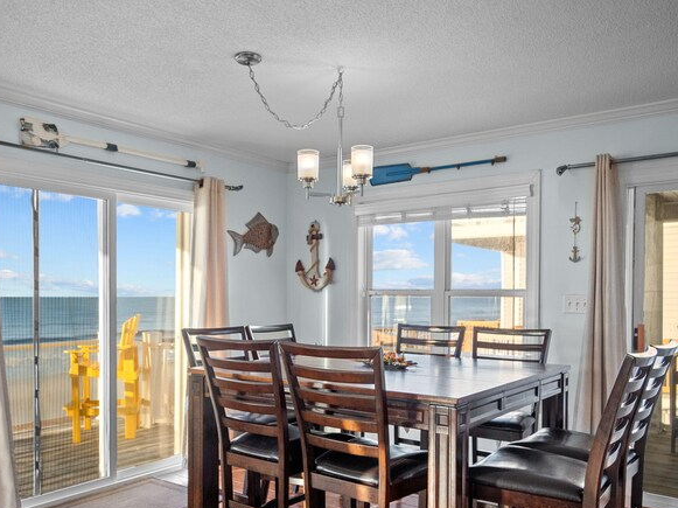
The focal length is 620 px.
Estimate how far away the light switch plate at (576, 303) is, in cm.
415.2
